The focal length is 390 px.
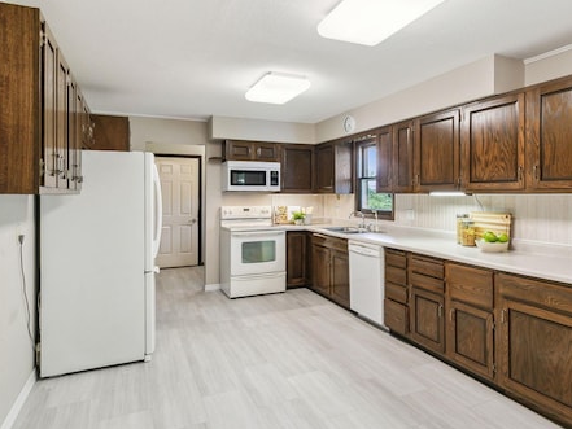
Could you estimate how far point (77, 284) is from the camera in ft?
10.7

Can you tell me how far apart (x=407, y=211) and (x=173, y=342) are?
2.84 meters

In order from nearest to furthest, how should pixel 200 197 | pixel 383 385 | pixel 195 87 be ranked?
pixel 383 385 → pixel 195 87 → pixel 200 197

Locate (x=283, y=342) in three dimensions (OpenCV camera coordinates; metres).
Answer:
(-0.01, 1.19, 3.75)

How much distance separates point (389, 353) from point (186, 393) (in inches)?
66.2

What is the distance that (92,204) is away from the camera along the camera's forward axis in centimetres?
329

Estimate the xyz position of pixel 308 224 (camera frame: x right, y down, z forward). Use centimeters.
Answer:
(35, 15, 596)

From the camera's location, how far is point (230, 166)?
5.51 meters

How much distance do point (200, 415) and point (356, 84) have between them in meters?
3.14

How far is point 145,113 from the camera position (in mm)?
5458

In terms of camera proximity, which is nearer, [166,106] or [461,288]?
[461,288]

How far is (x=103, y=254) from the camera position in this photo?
10.9ft

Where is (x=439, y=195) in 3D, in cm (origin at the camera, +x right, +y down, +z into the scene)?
(148, -19, 366)

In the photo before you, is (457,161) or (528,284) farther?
(457,161)

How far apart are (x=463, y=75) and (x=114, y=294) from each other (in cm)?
343

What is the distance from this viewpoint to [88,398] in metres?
2.91

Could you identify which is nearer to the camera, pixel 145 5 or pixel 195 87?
pixel 145 5

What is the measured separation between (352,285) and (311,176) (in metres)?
2.20

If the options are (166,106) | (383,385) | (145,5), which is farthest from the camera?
(166,106)

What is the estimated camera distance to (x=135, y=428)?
2515 millimetres

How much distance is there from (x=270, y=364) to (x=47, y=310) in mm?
1767

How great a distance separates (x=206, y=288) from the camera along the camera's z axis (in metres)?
5.79

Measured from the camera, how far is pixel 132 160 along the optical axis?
336 centimetres
